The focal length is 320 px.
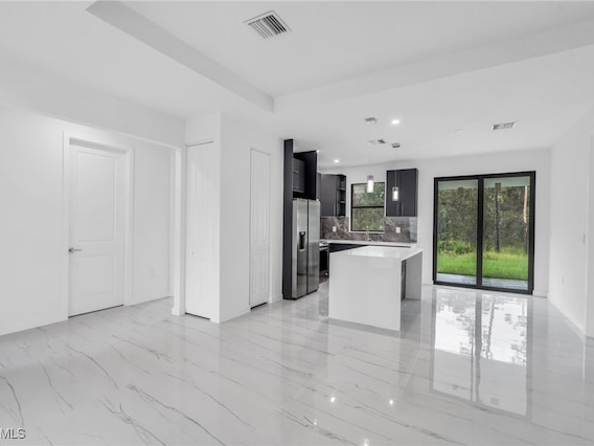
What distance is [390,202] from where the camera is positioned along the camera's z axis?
716 centimetres

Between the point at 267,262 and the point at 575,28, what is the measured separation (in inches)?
168

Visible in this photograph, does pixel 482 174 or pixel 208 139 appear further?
pixel 482 174

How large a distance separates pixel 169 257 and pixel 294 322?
2.66m

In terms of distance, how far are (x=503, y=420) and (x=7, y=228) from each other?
5.09 meters

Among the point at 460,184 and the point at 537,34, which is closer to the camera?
the point at 537,34

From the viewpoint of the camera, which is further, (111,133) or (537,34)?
(111,133)

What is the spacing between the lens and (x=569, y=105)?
12.4 feet

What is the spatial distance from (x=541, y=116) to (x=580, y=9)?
2083mm

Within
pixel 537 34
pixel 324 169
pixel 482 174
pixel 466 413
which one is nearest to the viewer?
pixel 466 413

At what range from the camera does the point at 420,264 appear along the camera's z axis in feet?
17.9

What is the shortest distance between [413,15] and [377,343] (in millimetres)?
3116

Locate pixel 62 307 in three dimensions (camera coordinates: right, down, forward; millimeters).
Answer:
(-3064, 1097, 4040)

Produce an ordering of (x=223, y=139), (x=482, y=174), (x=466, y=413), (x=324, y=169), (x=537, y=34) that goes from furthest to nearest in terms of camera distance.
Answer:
(x=324, y=169), (x=482, y=174), (x=223, y=139), (x=537, y=34), (x=466, y=413)

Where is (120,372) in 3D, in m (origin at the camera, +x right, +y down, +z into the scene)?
(-1.55, 1.31, 2.74)

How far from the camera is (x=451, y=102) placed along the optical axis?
12.0 feet

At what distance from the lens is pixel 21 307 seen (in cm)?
367

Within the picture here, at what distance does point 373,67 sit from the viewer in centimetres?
326

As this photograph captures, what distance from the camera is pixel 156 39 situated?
2548 mm

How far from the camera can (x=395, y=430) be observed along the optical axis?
6.70 ft

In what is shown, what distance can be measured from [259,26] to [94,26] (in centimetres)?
121

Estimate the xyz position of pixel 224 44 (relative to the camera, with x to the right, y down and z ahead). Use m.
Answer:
(-0.65, -1.59, 2.82)

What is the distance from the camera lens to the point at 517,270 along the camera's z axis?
20.8 ft
